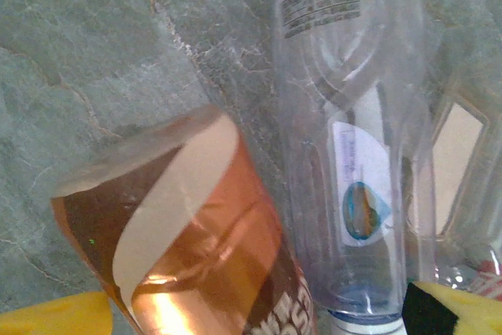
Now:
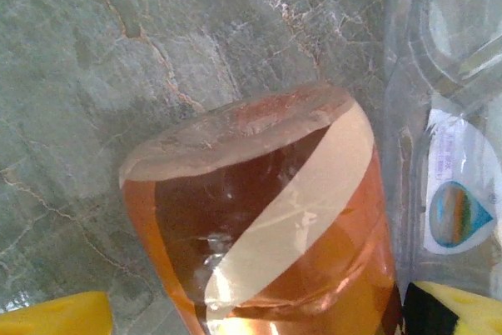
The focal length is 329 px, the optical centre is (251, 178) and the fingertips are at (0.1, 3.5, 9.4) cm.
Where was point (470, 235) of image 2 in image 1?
[378, 227]
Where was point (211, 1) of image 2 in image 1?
[122, 49]
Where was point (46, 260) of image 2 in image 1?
out of view
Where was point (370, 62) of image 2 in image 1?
[272, 86]
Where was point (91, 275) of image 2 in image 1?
[33, 291]
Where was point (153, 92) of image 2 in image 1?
[77, 129]
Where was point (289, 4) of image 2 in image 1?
[192, 45]
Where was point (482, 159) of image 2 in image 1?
[375, 159]
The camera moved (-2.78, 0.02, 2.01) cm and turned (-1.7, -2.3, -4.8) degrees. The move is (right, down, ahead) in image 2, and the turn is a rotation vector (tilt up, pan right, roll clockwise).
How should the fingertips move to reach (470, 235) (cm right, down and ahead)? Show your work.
Match in image 1: (378, 227)
Lens distortion: small
Corrected for the turn = (378, 227) rotated by (1.7, 2.3, 4.8) degrees = (389, 229)
Parallax in x = 389 - 470 = -81 px
Pixels from centre = 389 - 251 = 138 px
Depth = (focal length * move right - pixels from centre * move ahead) / parallax = (329 * (-2.78) - 138 * 2.01) / (-81) = (-914.62 - 277.38) / (-81) = -1192 / (-81) = 14.7 cm
Right of the camera = (x - centre x) * depth / focal length = (470 - 251) * 14.7 / 329 = 9.8 cm
Down from the camera = (y - centre y) * depth / focal length = (235 - 178) * 14.7 / 329 = 2.5 cm
From the fingertips = (right, down, depth) - fingertips = (9.8, 2.5, 14.7) - (0.1, 3.5, 9.4) = (9.7, -1.0, 5.3) cm
Between the fingers? no
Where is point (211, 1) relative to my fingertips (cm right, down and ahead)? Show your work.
Match in image 1: (122, 49)
Lens distortion: small
Corrected for the turn = (122, 49) rotated by (1.7, 2.3, 4.8) degrees = (147, 30)
Parallax in x = 147 - 211 = -64 px
Pixels from centre = 147 - 251 = -104 px
Depth = (focal length * move right - pixels from centre * move ahead) / parallax = (329 * (-2.78) - (-104) * 2.01) / (-64) = (-914.62 - (-209.04)) / (-64) = -705.58 / (-64) = 11.0 cm
Right of the camera = (x - centre x) * depth / focal length = (211 - 251) * 11.0 / 329 = -1.3 cm
Down from the camera = (y - centre y) * depth / focal length = (1 - 178) * 11.0 / 329 = -5.9 cm
From the fingertips = (right, down, depth) - fingertips = (-1.3, -5.9, 11.0) - (0.1, 3.5, 9.4) = (-1.4, -9.4, 1.6) cm
Between the fingers? no
